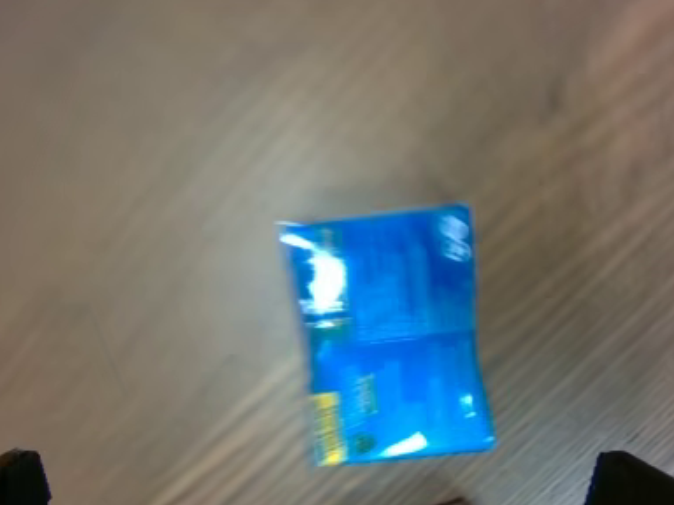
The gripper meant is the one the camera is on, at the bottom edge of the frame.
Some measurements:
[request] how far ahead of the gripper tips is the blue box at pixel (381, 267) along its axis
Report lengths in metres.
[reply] 0.159 m.
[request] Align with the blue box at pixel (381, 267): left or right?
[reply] Right.
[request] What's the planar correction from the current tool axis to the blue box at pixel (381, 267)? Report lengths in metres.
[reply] Right: 0.031 m and down: 0.031 m.
